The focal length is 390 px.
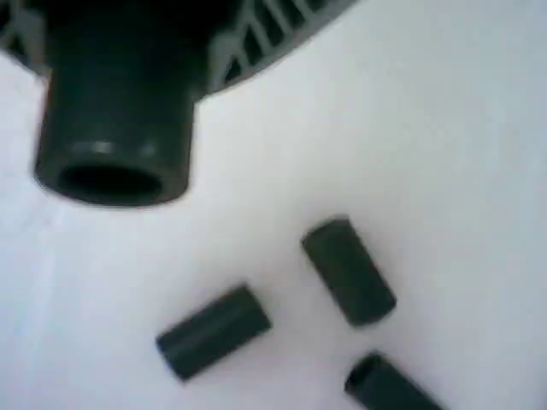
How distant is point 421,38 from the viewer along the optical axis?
1.007ft

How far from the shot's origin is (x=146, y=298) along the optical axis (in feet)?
0.929

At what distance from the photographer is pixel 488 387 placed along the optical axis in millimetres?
267

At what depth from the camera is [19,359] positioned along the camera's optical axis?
27.8cm

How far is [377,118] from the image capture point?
0.299m

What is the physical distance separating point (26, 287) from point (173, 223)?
117mm

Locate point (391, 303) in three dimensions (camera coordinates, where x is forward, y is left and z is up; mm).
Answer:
(266, -84, -72)

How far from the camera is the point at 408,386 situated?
0.859 ft

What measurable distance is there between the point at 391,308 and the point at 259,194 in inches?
4.86

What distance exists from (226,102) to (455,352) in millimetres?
247

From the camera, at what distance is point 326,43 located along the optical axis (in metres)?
0.309

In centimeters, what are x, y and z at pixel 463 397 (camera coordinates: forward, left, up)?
(26.7, -13.4, -13.7)

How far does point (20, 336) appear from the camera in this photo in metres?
0.281

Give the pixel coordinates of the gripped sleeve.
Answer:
[115, 128]

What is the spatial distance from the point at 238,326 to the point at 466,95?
0.796 feet
